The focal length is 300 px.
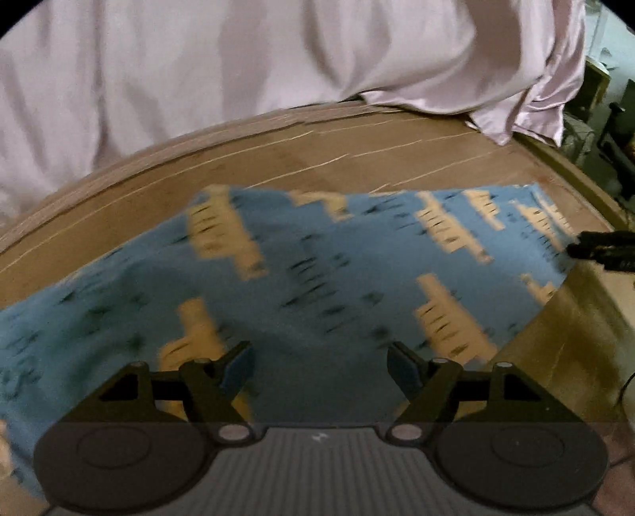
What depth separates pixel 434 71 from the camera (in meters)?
0.417

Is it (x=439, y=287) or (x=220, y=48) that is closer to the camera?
(x=439, y=287)

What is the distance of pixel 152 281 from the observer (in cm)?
18.5

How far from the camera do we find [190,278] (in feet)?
0.629

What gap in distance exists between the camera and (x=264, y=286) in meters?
0.198

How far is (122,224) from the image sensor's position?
273 mm

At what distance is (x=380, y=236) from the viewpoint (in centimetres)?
24.6

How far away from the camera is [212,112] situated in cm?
37.3

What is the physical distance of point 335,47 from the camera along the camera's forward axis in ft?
1.214

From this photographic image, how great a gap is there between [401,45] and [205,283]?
0.476 m

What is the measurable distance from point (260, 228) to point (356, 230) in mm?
79

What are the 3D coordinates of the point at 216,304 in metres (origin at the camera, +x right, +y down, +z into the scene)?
(-0.066, 0.019, 0.184)

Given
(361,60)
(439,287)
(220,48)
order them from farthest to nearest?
(361,60) > (220,48) > (439,287)

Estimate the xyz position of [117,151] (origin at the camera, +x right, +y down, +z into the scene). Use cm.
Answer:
(-28.7, -17.5, 32.8)

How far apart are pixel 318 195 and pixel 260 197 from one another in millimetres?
53

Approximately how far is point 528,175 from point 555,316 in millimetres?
394

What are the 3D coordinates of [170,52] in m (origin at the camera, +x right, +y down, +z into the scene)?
(-0.183, -0.274, 0.257)

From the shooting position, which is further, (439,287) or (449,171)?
(449,171)

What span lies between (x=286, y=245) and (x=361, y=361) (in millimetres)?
101

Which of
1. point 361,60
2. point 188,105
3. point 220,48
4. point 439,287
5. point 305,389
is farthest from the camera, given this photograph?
point 361,60

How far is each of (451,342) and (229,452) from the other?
178 mm

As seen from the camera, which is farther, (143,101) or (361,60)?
(361,60)

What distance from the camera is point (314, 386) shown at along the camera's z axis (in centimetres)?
16.3
